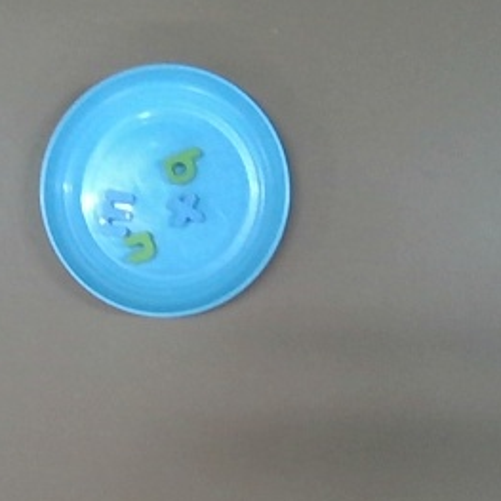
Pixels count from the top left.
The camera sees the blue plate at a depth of 60.6 cm.
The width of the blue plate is 19.9 cm.
